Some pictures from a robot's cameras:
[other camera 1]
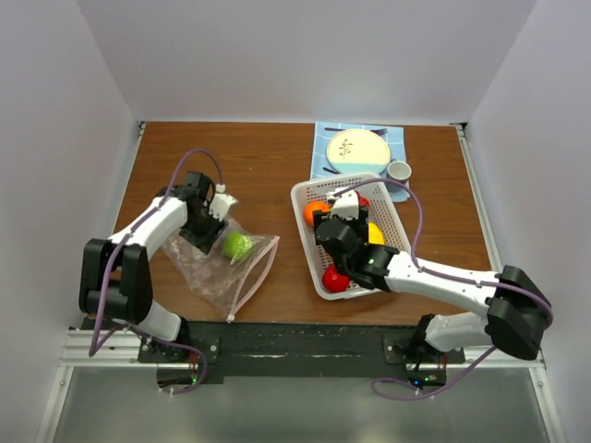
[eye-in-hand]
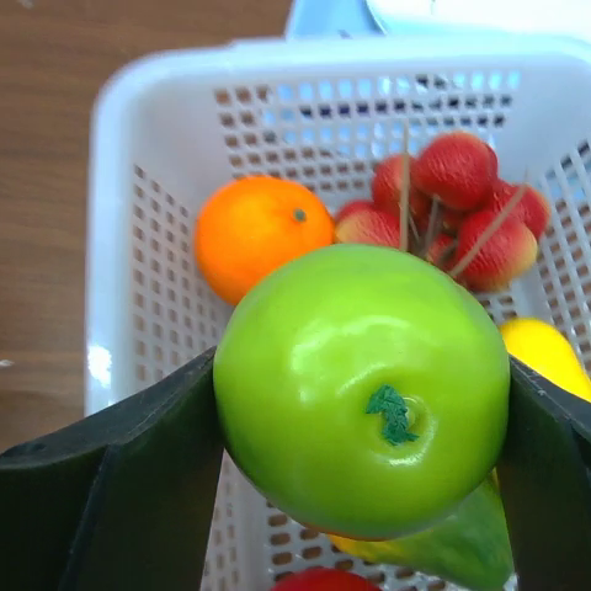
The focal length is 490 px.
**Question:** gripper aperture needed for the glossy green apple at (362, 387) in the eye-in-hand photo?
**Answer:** 6.9 centimeters

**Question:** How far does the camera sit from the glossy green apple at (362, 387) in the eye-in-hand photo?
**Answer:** 9.8 centimeters

